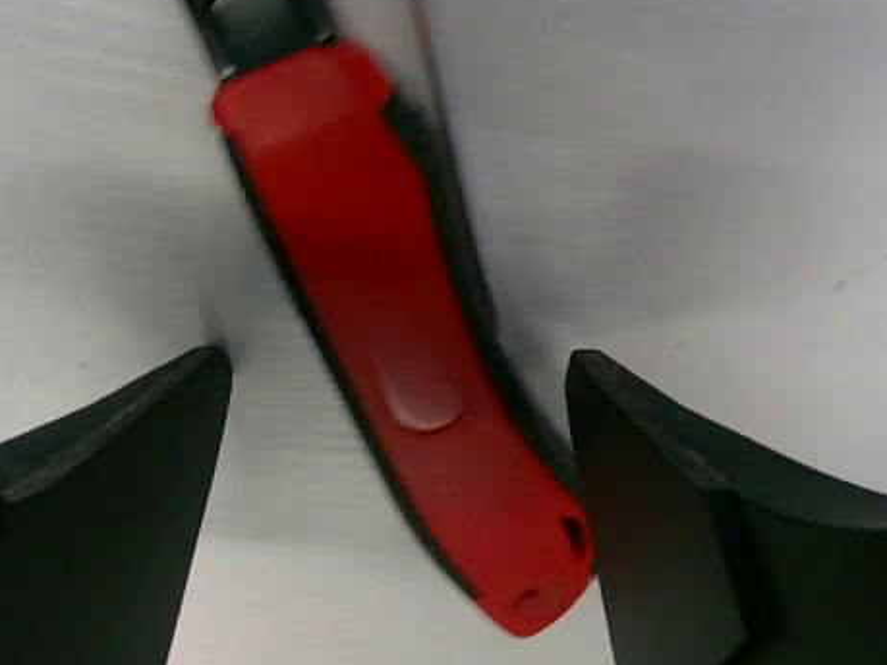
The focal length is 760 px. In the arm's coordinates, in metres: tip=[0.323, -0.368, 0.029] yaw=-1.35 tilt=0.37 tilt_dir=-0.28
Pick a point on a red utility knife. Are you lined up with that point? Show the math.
Red utility knife: pixel (346, 173)
Going straight down, the gripper lands at: (395, 362)
Error right in the image ≈ -0.009 m
Error up in the image ≈ 0.048 m
Image right, in the arm's axes = (cos(yaw), sin(yaw)) = (cos(-1.35), sin(-1.35)) = (0.219, -0.976)
Image up, in the arm's axes = (-sin(yaw), cos(yaw)) = (0.976, 0.219)
Move = error right × image right + error up × image up = -0.009 × (0.219, -0.976) + 0.048 × (0.976, 0.219) = (0.045, 0.019) m
Target = tip + move = (0.323, -0.368) + (0.045, 0.019) = (0.368, -0.349) m
Distance to move = √(0.045² + 0.019²) = 0.049 m
Lined up (within 0.02 m)? 0.049 ≥ 0.02, so no
